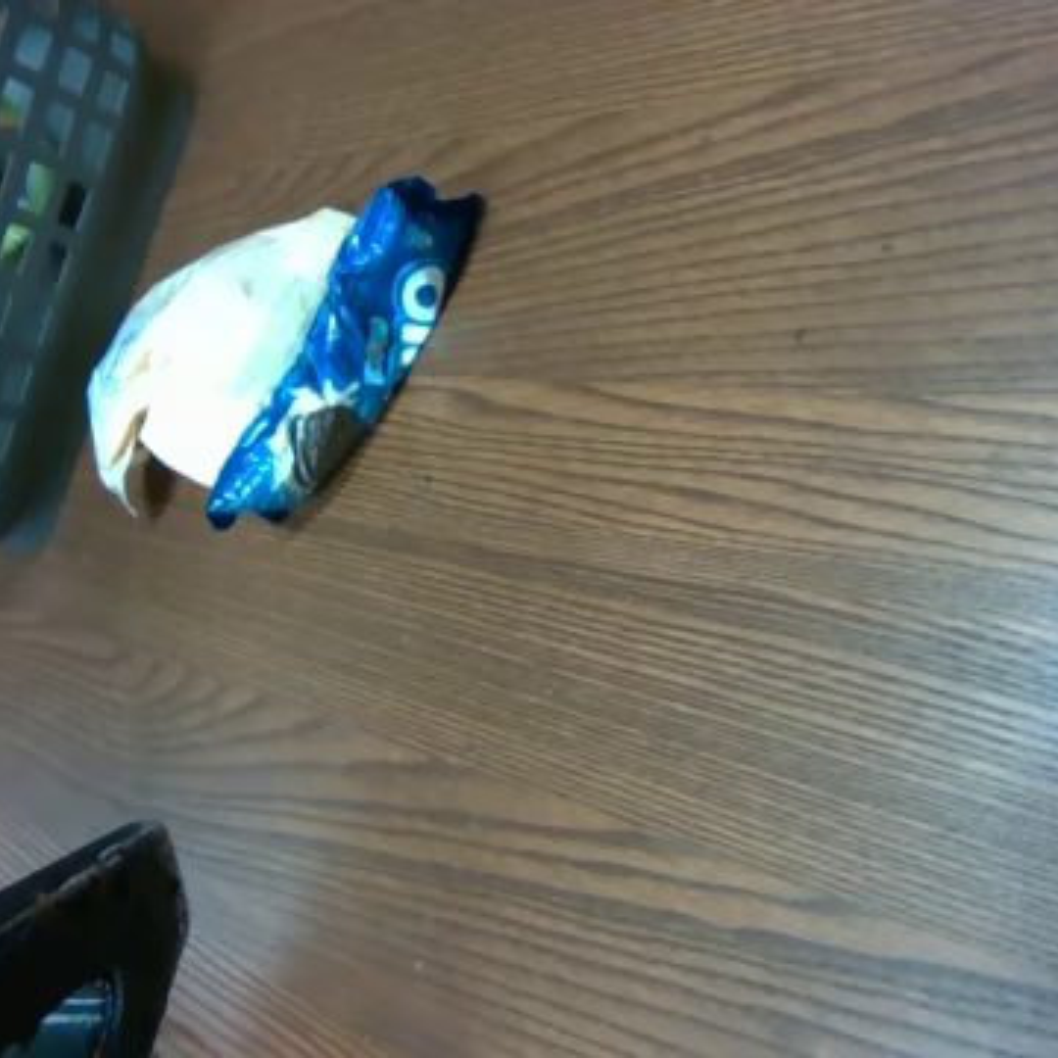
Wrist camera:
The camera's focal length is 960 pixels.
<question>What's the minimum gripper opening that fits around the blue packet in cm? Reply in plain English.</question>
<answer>Edge to edge, the blue packet spans 4.4 cm.</answer>
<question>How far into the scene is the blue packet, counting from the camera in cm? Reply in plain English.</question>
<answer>From where the picture was taken, the blue packet is about 41.6 cm away.</answer>
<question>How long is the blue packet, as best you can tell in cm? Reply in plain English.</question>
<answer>At its longest, the blue packet measures roughly 16.9 cm.</answer>
